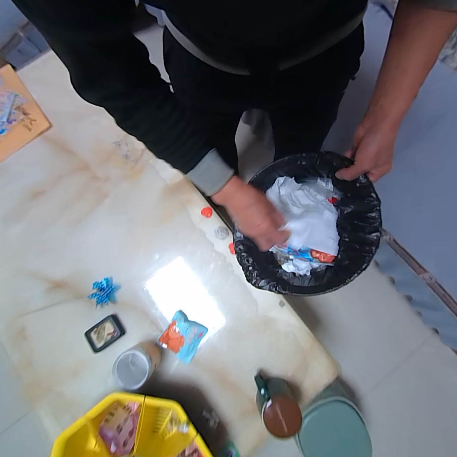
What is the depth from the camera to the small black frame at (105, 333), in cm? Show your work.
Edges: (88, 344), (121, 322)
Physical size across the line of sight ≈ 10.5 cm
Apparent size = √((121 − 88)² + (344 − 322)²) = 40 px
Focal length ≈ 240 px
Distance from the camera = focal length × physical size ÷ apparent size = 240 × 10.5 ÷ 40 = 63.0 cm
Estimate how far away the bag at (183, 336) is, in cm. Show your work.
Edges: (201, 324), (178, 358)
Physical size across the line of sight ≈ 10.8 cm
Apparent size = √((201 − 178)² + (358 − 324)²) = 41 px
Distance from the camera = focal length × physical size ÷ apparent size = 240 × 10.8 ÷ 41 = 63.2 cm
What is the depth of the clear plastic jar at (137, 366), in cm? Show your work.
Edges: (157, 343), (116, 385)
Physical size across the line of sight ≈ 14.3 cm
Apparent size = √((157 − 116)² + (385 − 343)²) = 59 px
Distance from the camera = focal length × physical size ÷ apparent size = 240 × 14.3 ÷ 59 = 58.2 cm
